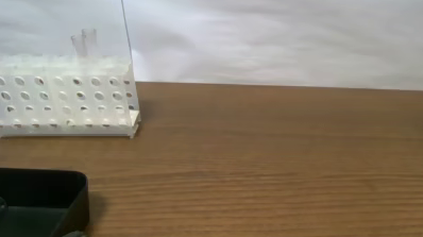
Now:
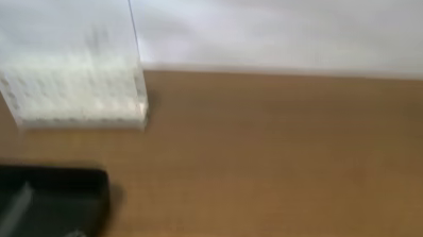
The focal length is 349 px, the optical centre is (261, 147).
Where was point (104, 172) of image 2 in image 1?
[83, 175]
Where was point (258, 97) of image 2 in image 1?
[258, 106]
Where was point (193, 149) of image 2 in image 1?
[187, 157]
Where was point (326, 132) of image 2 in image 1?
[333, 140]
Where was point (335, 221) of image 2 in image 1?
[349, 232]
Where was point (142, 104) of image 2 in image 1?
[133, 110]
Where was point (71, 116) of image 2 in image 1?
[54, 123]
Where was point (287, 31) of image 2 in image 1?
[288, 39]
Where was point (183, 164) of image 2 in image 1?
[175, 172]
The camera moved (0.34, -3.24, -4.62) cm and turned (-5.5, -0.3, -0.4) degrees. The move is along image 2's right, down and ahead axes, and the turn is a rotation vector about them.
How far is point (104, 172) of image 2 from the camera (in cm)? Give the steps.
Match in image 1: (83, 175)
Lens distortion: small
Without the rotation = (83, 175) rotated by (5.5, 0.3, 0.4) degrees = (86, 140)
Disparity in y = 140 − 172 = -32 px
Pixels from centre = 140 − 147 = -7 px
Depth = (focal length × move down − pixels from centre × move ahead) ÷ disparity = (349 × (-3.24) − (-7) × (-4.62)) ÷ (-32) = (-1130.76 − 32.34) ÷ (-32) = -1163.1 ÷ (-32) = 36.3 cm
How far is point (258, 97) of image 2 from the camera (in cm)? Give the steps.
Match in image 1: (258, 106)
Lens distortion: small
Without the rotation = (258, 106) rotated by (5.5, 0.3, 0.4) degrees = (260, 72)
Disparity in y = 72 − 97 = -25 px
Pixels from centre = 72 − 147 = -75 px
Depth = (focal length × move down − pixels from centre × move ahead) ÷ disparity = (349 × (-3.24) − (-75) × (-4.62)) ÷ (-25) = (-1130.76 − 346.5) ÷ (-25) = -1477.26 ÷ (-25) = 59.1 cm
